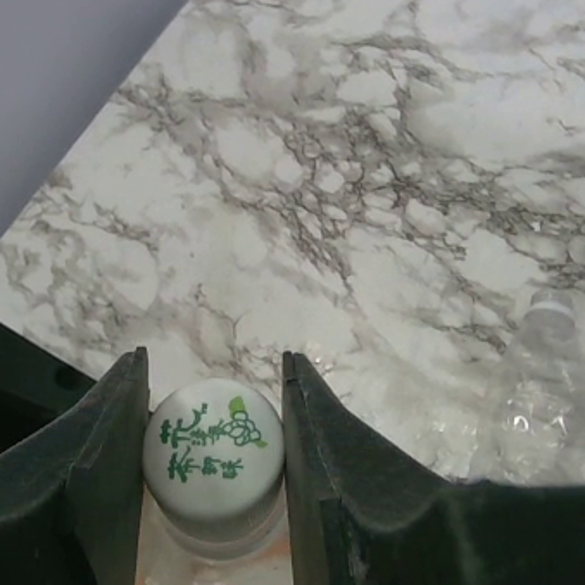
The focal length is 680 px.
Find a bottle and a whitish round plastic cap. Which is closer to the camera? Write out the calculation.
Bottle: at (537, 421), depth: about 45.1 cm
Whitish round plastic cap: at (214, 451), depth: about 13.0 cm
Depths: 13.0 < 45.1
Closer: whitish round plastic cap
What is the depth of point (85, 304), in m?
0.644
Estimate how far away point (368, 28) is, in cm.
64.2
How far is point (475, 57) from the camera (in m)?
0.583
